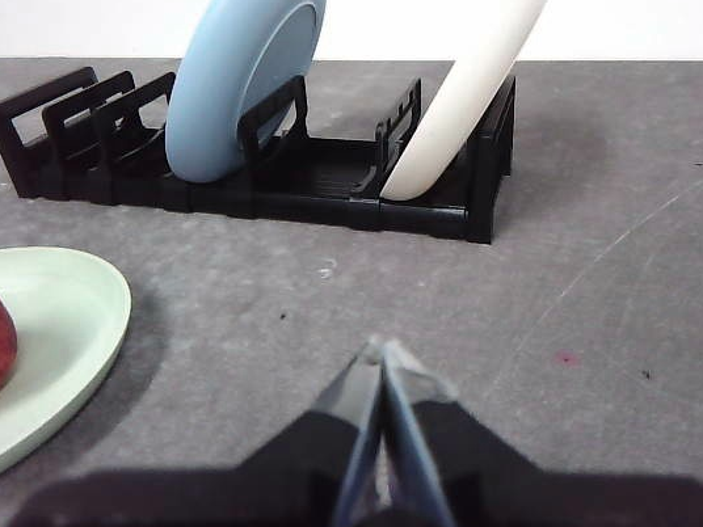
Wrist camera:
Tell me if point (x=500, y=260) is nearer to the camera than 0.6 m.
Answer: Yes.
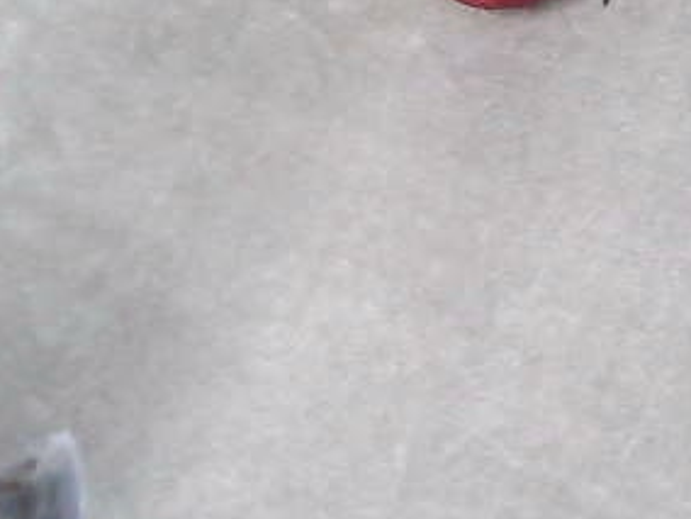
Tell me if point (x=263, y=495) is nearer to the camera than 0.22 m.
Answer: No.
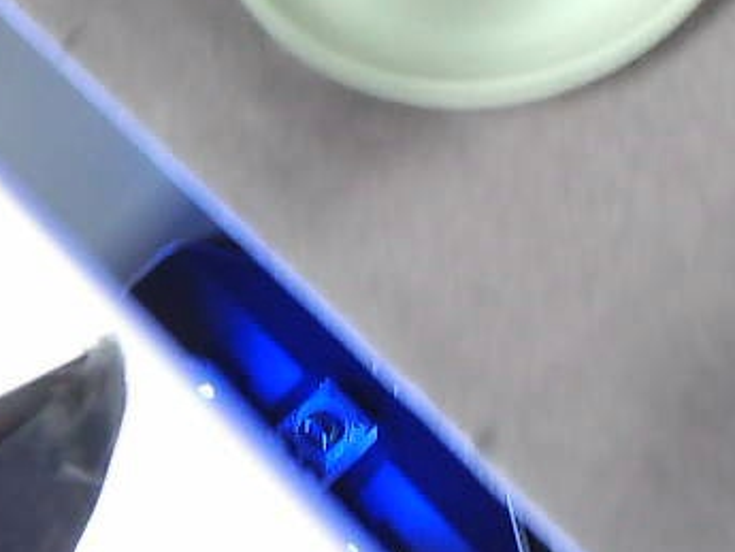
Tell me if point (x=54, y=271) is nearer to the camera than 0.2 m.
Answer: No.
